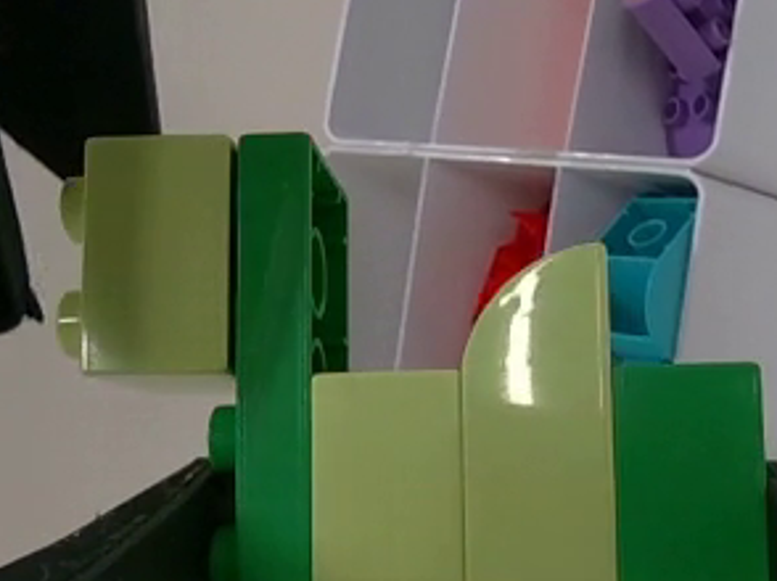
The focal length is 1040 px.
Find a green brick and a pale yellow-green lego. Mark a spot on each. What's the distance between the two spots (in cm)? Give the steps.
Green brick: at (688, 421), depth ≈ 12.9 cm
Pale yellow-green lego: at (389, 429), depth ≈ 12.9 cm
Offset across the image ≈ 3.7 cm
Depth offset = 12.9 - 12.9 = 0.0 cm
Straight-line distance = sqrt(offset across the image^2 + depth offset^2) = sqrt(3.7^2 + 0.0^2) = 3.7 cm
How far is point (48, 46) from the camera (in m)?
0.16
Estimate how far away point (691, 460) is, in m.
0.13
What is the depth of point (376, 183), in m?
0.41
